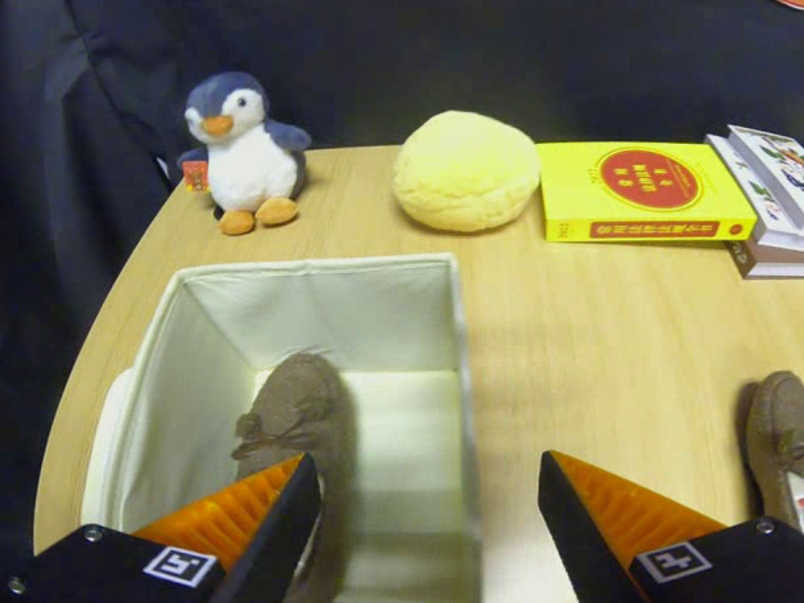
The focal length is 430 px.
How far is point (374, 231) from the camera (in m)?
0.511
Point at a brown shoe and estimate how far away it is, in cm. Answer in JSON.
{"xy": [298, 418], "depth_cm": 26.1}
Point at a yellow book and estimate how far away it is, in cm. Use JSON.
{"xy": [626, 190], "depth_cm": 46.9}
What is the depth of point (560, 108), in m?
0.633
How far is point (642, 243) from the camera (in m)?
0.485
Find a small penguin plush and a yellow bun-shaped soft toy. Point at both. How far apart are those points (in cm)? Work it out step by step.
Small penguin plush: pixel (252, 148), depth ≈ 46.1 cm
Yellow bun-shaped soft toy: pixel (468, 168), depth ≈ 42.4 cm
Difference across the image ≈ 25.7 cm
Depth difference = 46.1 - 42.4 = 3.7 cm
Total distance = √(difference across the image² + depth difference²) = √(25.7² + 3.7²) = 26.0 cm
